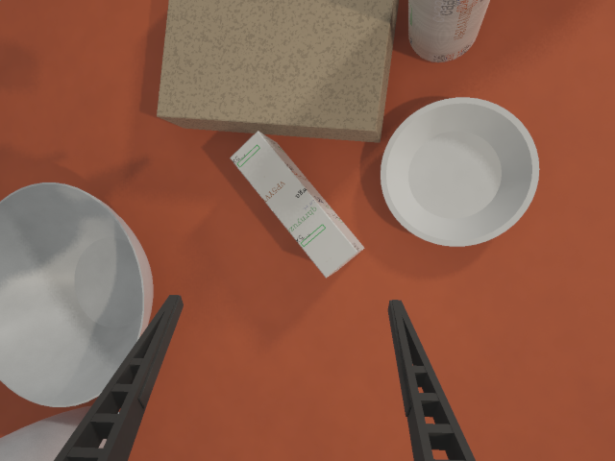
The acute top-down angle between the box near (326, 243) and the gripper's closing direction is 49°.
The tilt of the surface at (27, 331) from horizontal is 56°.
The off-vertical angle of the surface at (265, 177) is 90°.
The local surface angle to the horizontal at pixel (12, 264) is 57°.
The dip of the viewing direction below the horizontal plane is 75°.
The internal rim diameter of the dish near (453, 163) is 10 centimetres.
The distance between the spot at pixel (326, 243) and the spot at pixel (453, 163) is 12 centimetres.
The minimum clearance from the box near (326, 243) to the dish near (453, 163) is 4 centimetres.
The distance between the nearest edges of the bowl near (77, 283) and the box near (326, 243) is 10 centimetres.
